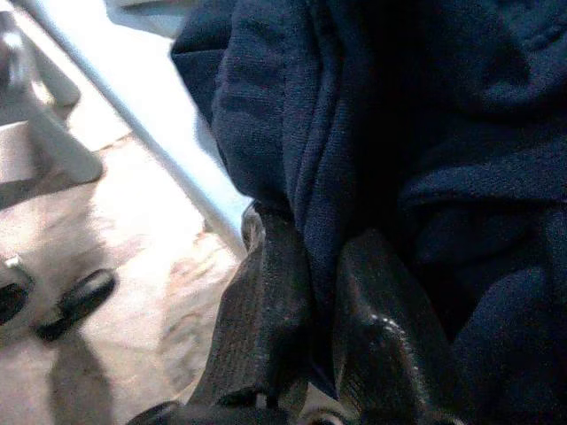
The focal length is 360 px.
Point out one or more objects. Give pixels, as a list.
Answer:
- navy garment (372, 115)

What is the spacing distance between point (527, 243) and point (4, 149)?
43.50 inches

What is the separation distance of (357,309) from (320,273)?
12 millimetres

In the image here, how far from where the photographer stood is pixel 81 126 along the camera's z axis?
3.007ft

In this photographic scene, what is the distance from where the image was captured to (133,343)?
0.74m

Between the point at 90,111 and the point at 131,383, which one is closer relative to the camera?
the point at 131,383

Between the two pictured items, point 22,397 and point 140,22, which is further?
point 22,397

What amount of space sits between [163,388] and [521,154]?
0.80 m

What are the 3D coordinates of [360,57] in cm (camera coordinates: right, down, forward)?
(1.5, -3.0, 6.9)

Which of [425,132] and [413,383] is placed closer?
[413,383]

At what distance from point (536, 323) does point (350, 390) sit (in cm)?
4.8

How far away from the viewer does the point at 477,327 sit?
82 millimetres

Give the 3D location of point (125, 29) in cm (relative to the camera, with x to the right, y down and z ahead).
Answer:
(-9.1, -10.3, 20.3)

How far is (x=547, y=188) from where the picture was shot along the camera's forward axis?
78mm

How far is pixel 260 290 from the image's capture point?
0.06 metres

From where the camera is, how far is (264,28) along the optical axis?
0.08m

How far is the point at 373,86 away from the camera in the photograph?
7.0 centimetres

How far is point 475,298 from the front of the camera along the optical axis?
9.0cm
